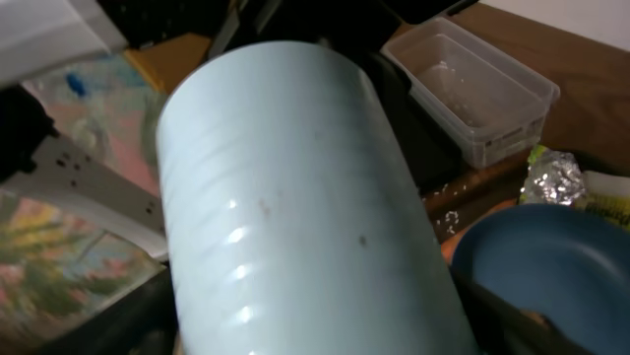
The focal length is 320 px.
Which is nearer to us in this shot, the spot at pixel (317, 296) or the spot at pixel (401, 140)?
Of the spot at pixel (317, 296) and the spot at pixel (401, 140), the lower depth value goes to the spot at pixel (317, 296).
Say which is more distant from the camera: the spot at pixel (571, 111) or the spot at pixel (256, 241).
Looking at the spot at pixel (571, 111) and the spot at pixel (256, 241), the one further back is the spot at pixel (571, 111).
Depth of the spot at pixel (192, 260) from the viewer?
The camera is separated from the spot at pixel (192, 260) by 6.9 centimetres.
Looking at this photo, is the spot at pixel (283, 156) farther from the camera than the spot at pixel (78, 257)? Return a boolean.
false
